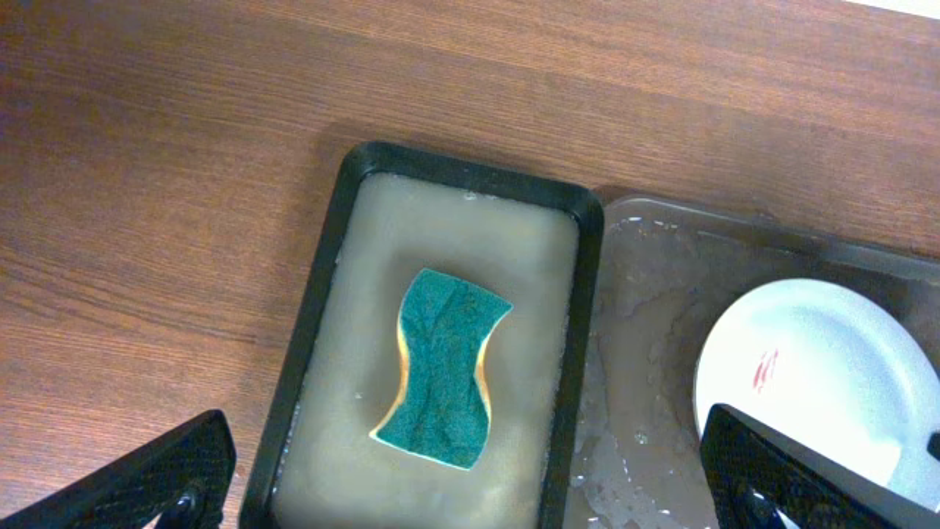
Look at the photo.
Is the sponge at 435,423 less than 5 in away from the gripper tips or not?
No.
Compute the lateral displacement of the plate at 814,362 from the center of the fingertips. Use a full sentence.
To line the gripper up with the plate at 814,362, it needs to move 26.3 cm to the right.
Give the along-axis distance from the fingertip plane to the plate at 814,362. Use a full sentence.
Moving straight along its axis, the tool tip reaches the level of the plate at 814,362 after 22.2 cm.
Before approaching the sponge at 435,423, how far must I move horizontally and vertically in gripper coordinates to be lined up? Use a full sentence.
To line the gripper up with the sponge at 435,423 in its own frame, it should move 2.2 cm to the left and 14.4 cm down.
